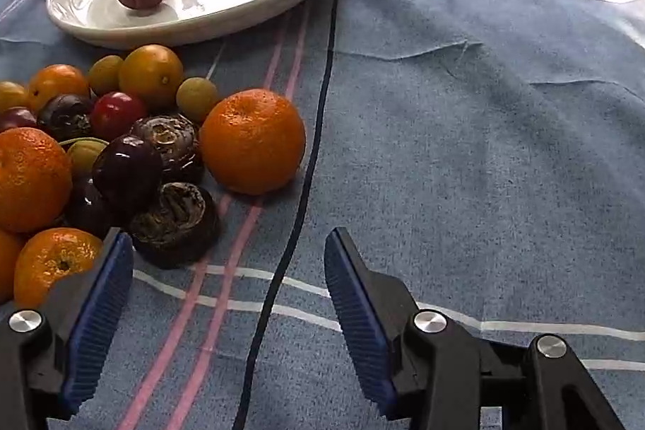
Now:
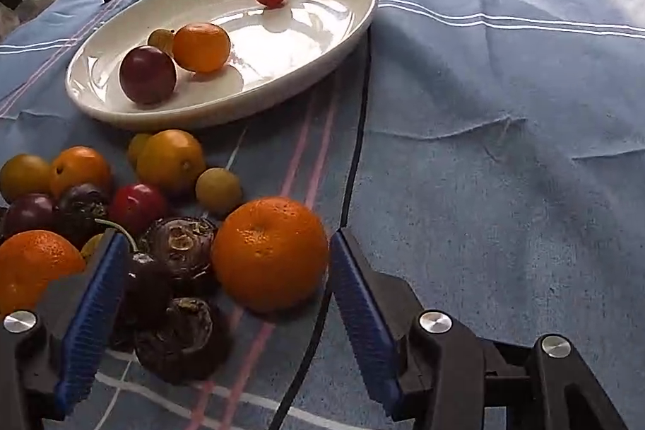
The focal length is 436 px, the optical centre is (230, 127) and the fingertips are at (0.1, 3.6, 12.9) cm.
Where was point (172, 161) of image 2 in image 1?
[151, 75]
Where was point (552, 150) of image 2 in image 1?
[505, 69]
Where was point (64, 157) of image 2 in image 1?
[43, 75]
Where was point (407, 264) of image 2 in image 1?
[378, 154]
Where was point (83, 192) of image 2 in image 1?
[67, 103]
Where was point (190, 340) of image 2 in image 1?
[185, 217]
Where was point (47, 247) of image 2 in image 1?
[32, 139]
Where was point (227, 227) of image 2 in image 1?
[211, 117]
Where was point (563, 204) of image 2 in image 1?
[516, 113]
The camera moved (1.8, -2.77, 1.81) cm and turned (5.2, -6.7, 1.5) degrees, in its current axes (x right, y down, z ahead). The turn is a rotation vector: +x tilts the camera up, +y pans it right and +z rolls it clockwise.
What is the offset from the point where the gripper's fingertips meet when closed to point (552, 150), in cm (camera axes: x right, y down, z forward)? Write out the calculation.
Match in image 1: (505, 69)
Lens distortion: too large to triangulate
Depth by eye ~ 16.1 cm
Right of the camera ~ 14.9 cm
Down from the camera ~ 1.0 cm
From the fingertips = (right, down, depth) - fingertips = (14.9, 1.0, 16.1) - (0.1, 3.6, 12.9) = (14.8, -2.6, 3.2) cm
Is that point where the fingertips would close? no
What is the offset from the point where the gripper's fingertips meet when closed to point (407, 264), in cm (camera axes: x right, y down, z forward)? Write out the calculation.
Match in image 1: (378, 154)
Lens distortion: too large to triangulate
Depth by eye ~ 16.2 cm
Right of the camera ~ 7.2 cm
Down from the camera ~ 5.6 cm
From the fingertips = (right, down, depth) - fingertips = (7.2, 5.6, 16.2) - (0.1, 3.6, 12.9) = (7.1, 2.0, 3.3) cm
Is that point where the fingertips would close? no
